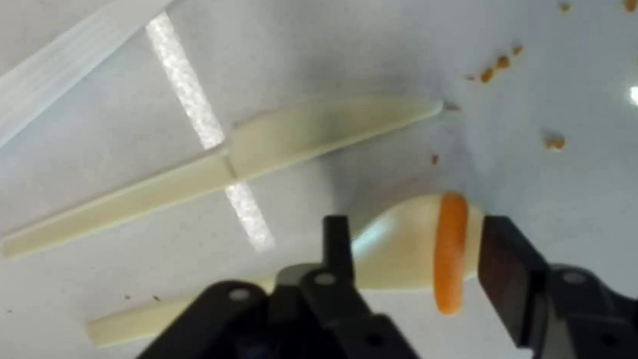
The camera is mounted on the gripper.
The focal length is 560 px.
Using depth, how far is point <341, 50> from point <581, 290>? (in mm) Use a full sentence.
Answer: The Euclidean distance from point <341, 50> to point <581, 290> measures 86 mm.
depth of point <341, 50>
(in mm) Use a full sentence.
Answer: The distance from the camera to point <341, 50> is 157 mm.
Need the farther of point <581, 290> and point <448, 341> from the camera. Use a full sentence.
Answer: Between point <581, 290> and point <448, 341>, the object deeper in the scene is point <448, 341>.
In this picture, how far from the camera is point <364, 115>? (in mm) Use a full sentence.
Answer: The camera is separated from point <364, 115> by 164 mm.
